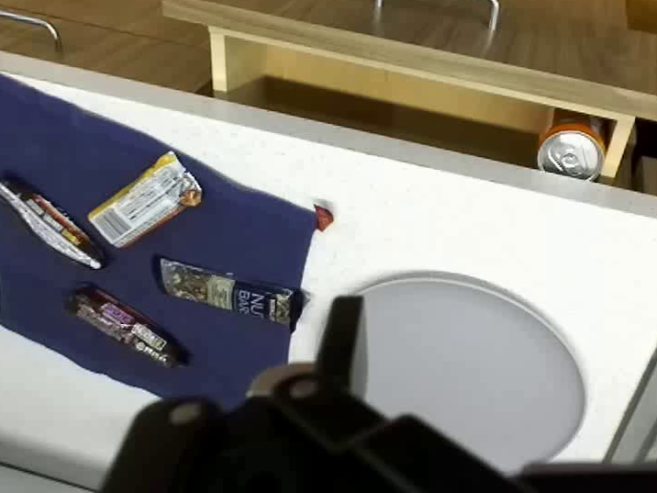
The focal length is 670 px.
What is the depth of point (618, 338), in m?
0.586
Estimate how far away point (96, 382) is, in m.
0.792
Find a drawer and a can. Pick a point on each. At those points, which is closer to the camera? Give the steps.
Drawer: pixel (122, 54), depth ≈ 70.2 cm
Can: pixel (571, 152), depth ≈ 55.5 cm
Comparison: 55.5 < 70.2
Closer: can
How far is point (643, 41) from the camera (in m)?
0.602
